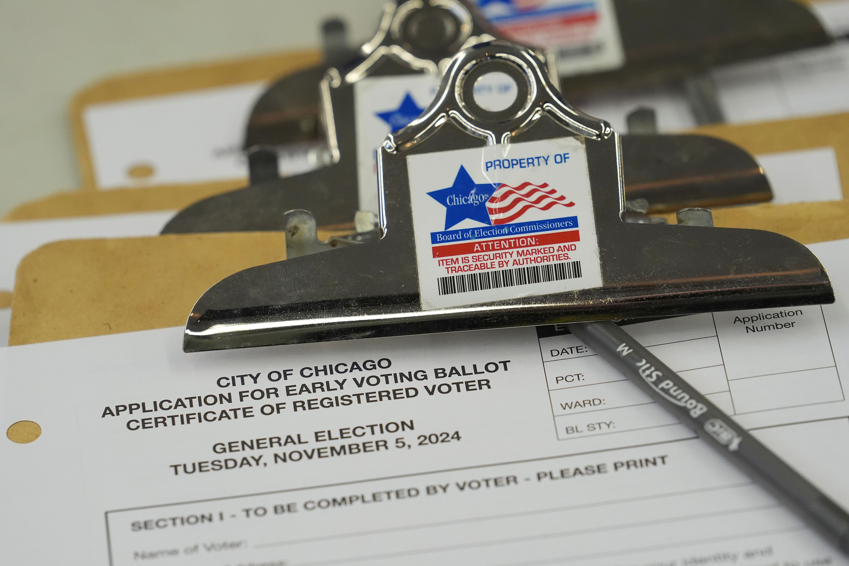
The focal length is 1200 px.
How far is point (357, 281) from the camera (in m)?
0.283
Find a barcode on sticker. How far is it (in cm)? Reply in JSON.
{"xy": [508, 277], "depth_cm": 28.1}
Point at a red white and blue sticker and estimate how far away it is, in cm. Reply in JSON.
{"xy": [503, 222], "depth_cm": 28.2}
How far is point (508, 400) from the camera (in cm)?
28.7
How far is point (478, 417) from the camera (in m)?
0.286
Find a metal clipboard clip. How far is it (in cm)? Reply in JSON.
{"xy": [397, 249], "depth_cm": 28.3}
